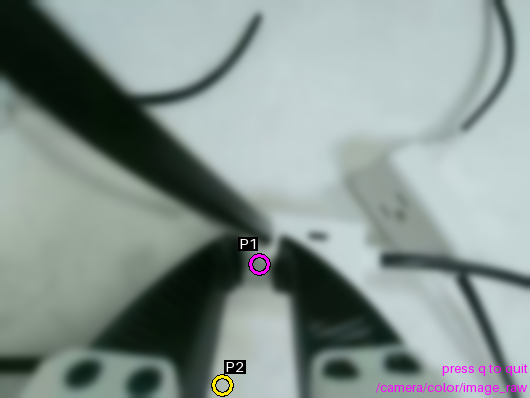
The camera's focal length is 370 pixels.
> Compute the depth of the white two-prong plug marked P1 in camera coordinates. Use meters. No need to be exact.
approx. 0.13 meters
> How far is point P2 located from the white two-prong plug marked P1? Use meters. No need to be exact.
approx. 0.05 meters
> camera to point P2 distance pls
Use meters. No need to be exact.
approx. 0.14 meters
